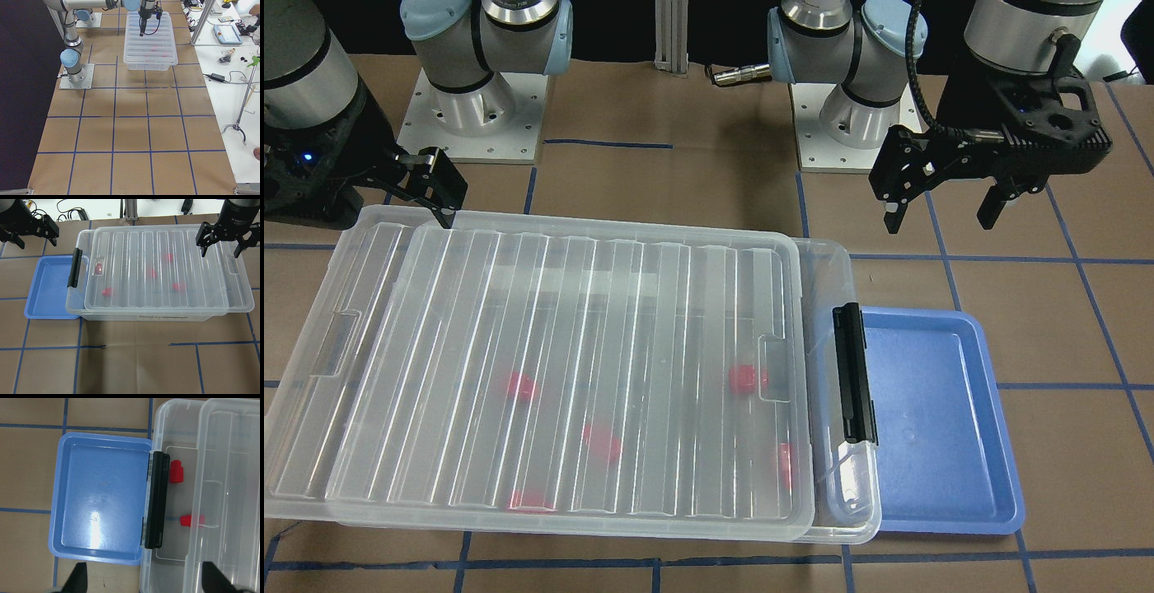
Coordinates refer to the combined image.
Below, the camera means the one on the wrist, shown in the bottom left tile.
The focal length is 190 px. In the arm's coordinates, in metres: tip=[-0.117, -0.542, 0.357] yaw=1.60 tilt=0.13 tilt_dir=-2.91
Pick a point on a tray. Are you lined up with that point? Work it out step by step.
Tray: pixel (102, 503)
Where the gripper would land: (139, 520)
Offset right in the picture ≈ -0.103 m
Offset up in the picture ≈ 0.047 m
Picture right, in the arm's axes = (cos(yaw), sin(yaw)) = (cos(1.60), sin(1.60)) = (-0.029, 1.000)
Picture up, in the arm's axes = (-sin(yaw), cos(yaw)) = (-1.000, -0.029)
Move = offset right · picture right + offset up · picture up = -0.103 · (-0.029, 1.000) + 0.047 · (-1.000, -0.029) = (-0.044, -0.104) m
Target = tip + move = (-0.117, -0.542) + (-0.044, -0.104) = (-0.161, -0.646) m
Distance to move = √((-0.044)² + (-0.104)²) = 0.113 m
Lined up (within 0.02 m)? 0.113 ≥ 0.02, so no
